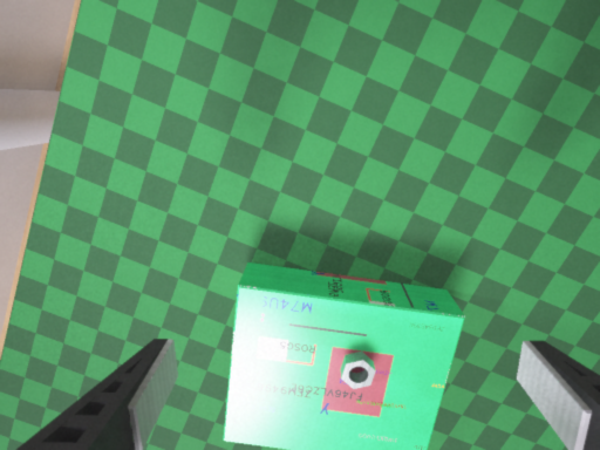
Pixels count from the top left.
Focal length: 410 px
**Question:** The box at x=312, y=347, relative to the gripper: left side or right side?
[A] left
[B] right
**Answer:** A

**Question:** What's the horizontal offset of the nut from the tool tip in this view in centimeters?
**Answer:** Right: 1.0 cm

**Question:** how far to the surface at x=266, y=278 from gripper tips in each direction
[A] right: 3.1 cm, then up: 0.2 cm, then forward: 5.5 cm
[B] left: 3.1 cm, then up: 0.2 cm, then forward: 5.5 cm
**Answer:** B

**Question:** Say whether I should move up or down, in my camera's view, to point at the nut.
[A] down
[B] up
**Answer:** A

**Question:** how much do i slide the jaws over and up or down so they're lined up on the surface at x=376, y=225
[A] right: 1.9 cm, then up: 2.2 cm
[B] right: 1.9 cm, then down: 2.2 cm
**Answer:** A

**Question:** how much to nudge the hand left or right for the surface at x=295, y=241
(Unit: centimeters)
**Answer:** Left: 1.8 cm

